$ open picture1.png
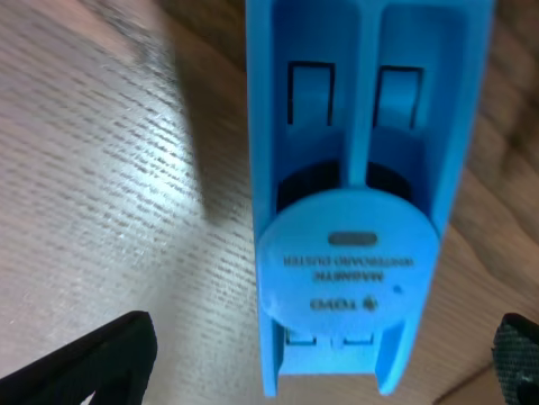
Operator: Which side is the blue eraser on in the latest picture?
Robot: right
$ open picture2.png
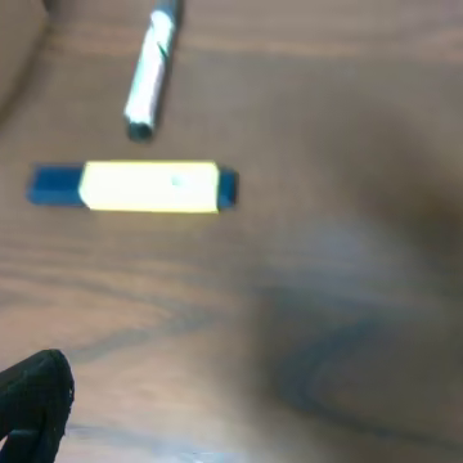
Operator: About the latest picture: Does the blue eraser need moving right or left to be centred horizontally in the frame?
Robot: right
